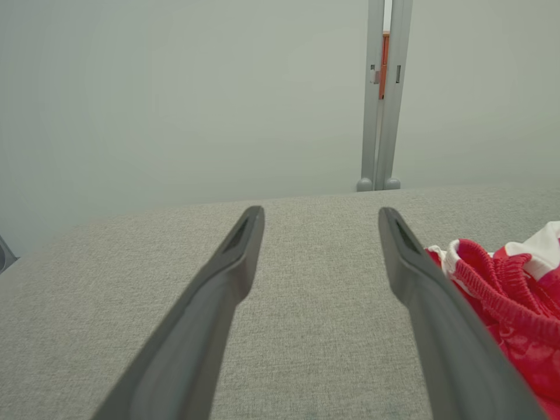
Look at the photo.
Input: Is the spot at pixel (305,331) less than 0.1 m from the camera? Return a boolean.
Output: false
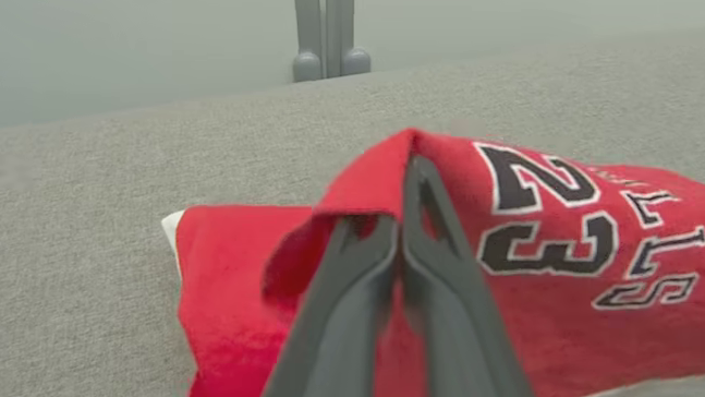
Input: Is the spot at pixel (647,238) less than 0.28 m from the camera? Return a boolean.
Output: true
